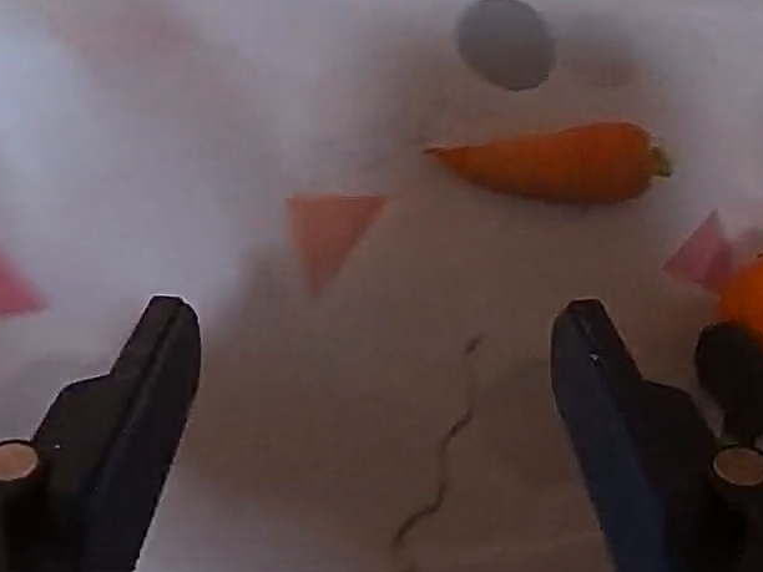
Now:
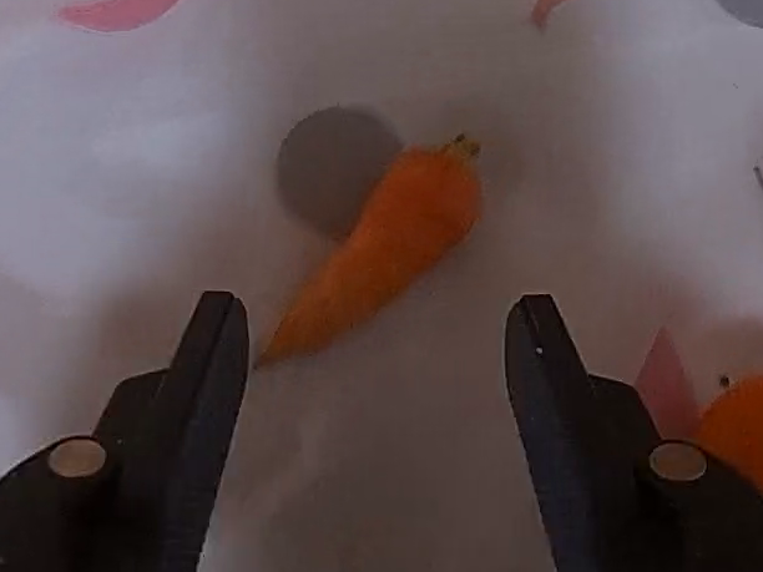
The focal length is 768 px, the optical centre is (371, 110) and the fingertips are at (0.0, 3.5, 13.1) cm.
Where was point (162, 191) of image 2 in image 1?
[372, 29]
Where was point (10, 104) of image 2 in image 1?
out of view
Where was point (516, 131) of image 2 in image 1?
[636, 50]
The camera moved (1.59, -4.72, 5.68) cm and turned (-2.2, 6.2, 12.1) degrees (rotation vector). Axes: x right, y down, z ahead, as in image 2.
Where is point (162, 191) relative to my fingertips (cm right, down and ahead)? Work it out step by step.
Match in image 1: (372, 29)
Lens distortion: small
Without the rotation = (372, 29) rotated by (2.2, -6.2, -12.1) degrees = (269, 9)
Disparity in y = 9 - 191 = -182 px
Pixels from centre = 9 - 110 = -101 px
Depth = (focal length · move down - pixels from centre · move ahead) / disparity = (768 · (-4.72) - (-101) · 5.68) / (-182) = (-3624.96 - (-573.68)) / (-182) = -3051.28 / (-182) = 16.8 cm
Right of the camera = (x - centre x) · depth / focal length = (162 - 371) · 16.8 / 768 = -4.6 cm
Down from the camera = (y - centre y) · depth / focal length = (191 - 110) · 16.8 / 768 = 1.8 cm
From the fingertips = (right, down, depth) - fingertips = (-4.6, 1.8, 16.8) - (0.0, 3.5, 13.1) = (-4.6, -1.7, 3.7) cm
Between the fingers? no
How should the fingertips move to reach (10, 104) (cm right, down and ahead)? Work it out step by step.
Match in image 1: out of view, so can't triangulate
Depth by eye ≈ 15.3 cm
Right of the camera ≈ -7.8 cm
Down from the camera ≈ -0.1 cm
From the fingertips = (right, down, depth) - fingertips = (-7.8, -0.1, 15.3) - (0.0, 3.5, 13.1) = (-7.8, -3.6, 2.2) cm
Between the fingers? no
